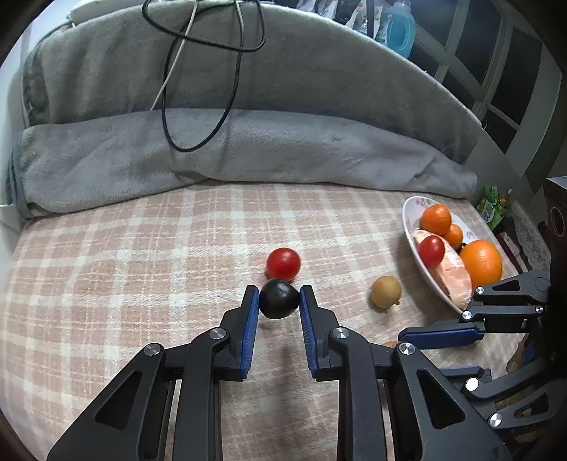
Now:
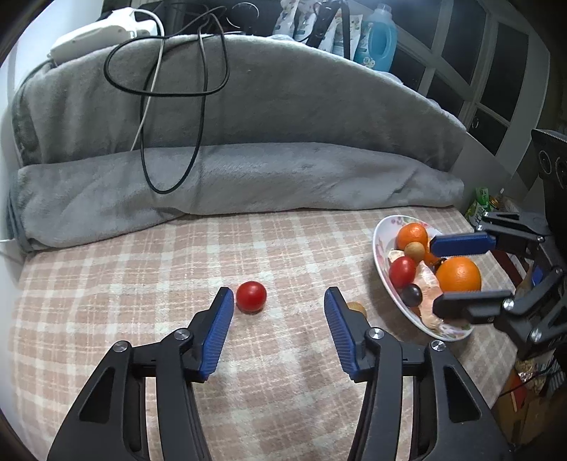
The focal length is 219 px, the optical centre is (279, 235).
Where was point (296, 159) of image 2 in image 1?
[325, 131]
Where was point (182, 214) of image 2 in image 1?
[203, 179]
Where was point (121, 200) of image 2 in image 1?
[137, 159]
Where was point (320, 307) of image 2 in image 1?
[352, 282]
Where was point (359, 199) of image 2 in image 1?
[382, 179]
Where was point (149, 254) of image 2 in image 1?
[164, 218]
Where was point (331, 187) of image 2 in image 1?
[357, 163]
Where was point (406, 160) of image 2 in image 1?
[426, 147]
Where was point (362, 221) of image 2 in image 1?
[385, 200]
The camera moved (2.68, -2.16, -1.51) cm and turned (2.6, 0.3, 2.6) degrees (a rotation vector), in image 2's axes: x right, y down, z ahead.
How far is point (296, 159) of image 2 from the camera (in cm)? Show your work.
Same point in image 1: (325, 131)
Lens distortion: too large to triangulate
Estimated depth ≈ 24.9 cm
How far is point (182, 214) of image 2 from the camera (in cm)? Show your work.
Same point in image 1: (203, 179)
Lens distortion: too large to triangulate
Estimated depth ≈ 23.2 cm
